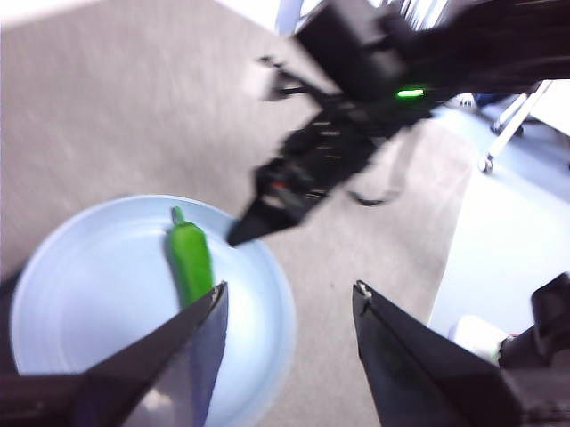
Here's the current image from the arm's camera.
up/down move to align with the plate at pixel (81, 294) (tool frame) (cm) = down: 8.8
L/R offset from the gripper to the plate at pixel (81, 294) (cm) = left: 15.4
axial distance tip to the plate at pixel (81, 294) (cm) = 15.2
